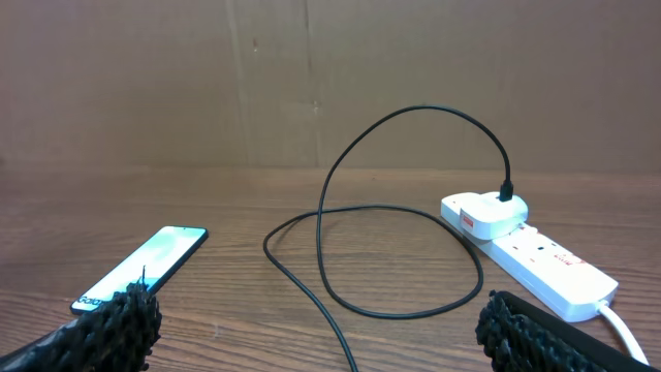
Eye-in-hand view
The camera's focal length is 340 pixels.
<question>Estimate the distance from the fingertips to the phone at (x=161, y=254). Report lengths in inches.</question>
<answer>15.4</answer>
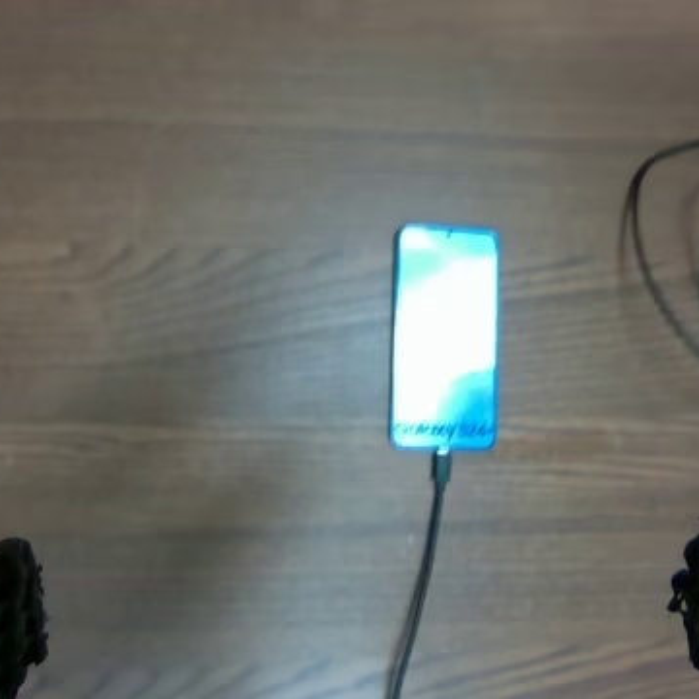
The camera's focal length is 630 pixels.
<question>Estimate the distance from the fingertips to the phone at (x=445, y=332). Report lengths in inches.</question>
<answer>14.4</answer>
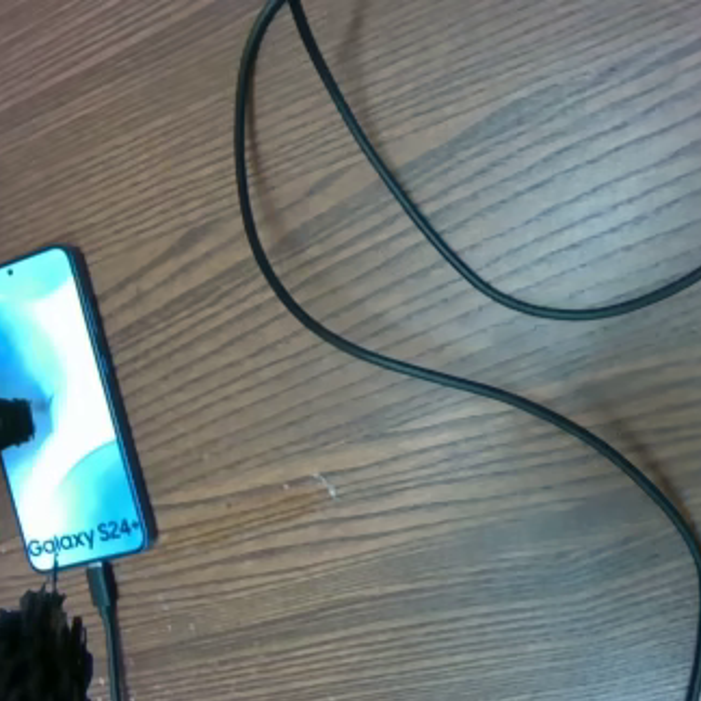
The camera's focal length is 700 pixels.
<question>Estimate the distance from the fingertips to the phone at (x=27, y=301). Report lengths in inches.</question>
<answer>13.3</answer>
